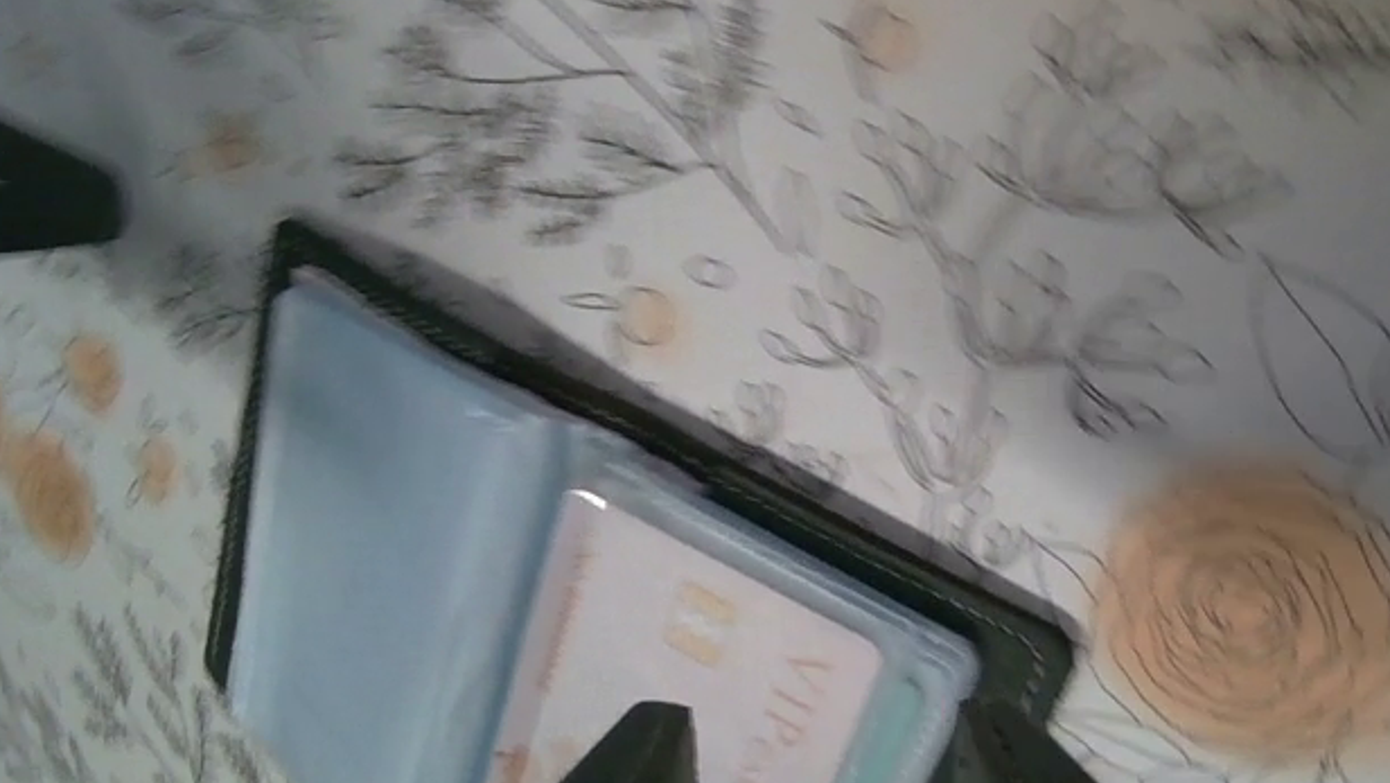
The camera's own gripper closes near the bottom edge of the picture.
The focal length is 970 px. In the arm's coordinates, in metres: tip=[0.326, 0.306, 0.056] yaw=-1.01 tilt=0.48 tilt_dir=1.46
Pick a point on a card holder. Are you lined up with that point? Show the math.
Card holder: at (565, 425)
Spot straight below the gripper: (961, 604)
Offset right in the picture ≈ -0.064 m
Offset up in the picture ≈ 0.022 m
Picture right, in the arm's axes = (cos(yaw), sin(yaw)) = (cos(-1.01), sin(-1.01)) = (0.532, -0.847)
Picture up, in the arm's axes = (-sin(yaw), cos(yaw)) = (0.847, 0.532)
Move = offset right × picture right + offset up × picture up = -0.064 × (0.532, -0.847) + 0.022 × (0.847, 0.532) = (-0.015, 0.066) m
New position = tip + move = (0.326, 0.306) + (-0.015, 0.066) = (0.311, 0.372) m
Length of the move = √((-0.015)² + 0.066²) = 0.068 m
Lined up (within 0.02 m)? 0.068 ≥ 0.02, so no
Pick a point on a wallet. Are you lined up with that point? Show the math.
Wallet: at (438, 646)
Spot straight below the gripper: (961, 604)
Offset right in the picture ≈ -0.088 m
Offset up in the picture ≈ -0.016 m
Picture right, in the arm's axes = (cos(yaw), sin(yaw)) = (cos(-1.01), sin(-1.01)) = (0.532, -0.847)
Picture up, in the arm's axes = (-sin(yaw), cos(yaw)) = (0.847, 0.532)
Move = offset right × picture right + offset up × picture up = -0.088 × (0.532, -0.847) + (-0.016) × (0.847, 0.532) = (-0.060, 0.066) m
New position = tip + move = (0.326, 0.306) + (-0.060, 0.066) = (0.266, 0.372) m
Length of the move = √((-0.060)² + 0.066²) = 0.089 m
Lined up (within 0.02 m)? 0.089 ≥ 0.02, so no
